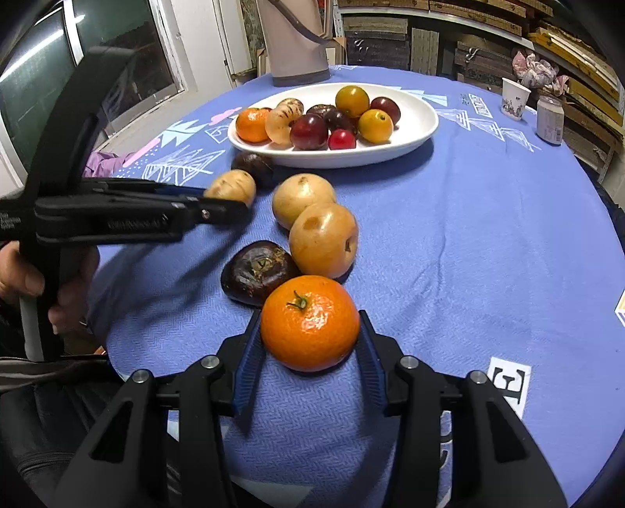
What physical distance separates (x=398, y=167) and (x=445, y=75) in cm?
159.6

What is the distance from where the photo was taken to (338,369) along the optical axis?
0.373ft

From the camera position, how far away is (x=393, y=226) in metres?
0.169

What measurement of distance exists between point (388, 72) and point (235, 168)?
61.1 centimetres

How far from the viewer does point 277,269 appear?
0.452 ft

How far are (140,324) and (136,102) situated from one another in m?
1.503

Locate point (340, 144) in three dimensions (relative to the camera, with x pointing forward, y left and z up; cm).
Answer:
(20.6, -3.0, 10.6)

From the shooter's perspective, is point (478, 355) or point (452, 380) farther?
point (478, 355)

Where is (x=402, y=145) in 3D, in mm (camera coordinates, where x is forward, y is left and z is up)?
(176, -79, 94)

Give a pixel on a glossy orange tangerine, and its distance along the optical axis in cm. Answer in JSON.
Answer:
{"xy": [310, 322], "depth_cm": 9.1}

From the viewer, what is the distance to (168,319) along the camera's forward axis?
147 mm

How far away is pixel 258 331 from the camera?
0.331ft

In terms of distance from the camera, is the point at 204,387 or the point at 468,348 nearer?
the point at 204,387

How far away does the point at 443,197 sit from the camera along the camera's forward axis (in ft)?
0.598

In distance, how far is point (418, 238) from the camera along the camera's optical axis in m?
0.159

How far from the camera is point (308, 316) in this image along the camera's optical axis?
0.092 m

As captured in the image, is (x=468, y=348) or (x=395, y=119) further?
(x=395, y=119)

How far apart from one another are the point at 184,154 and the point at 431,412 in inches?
16.04
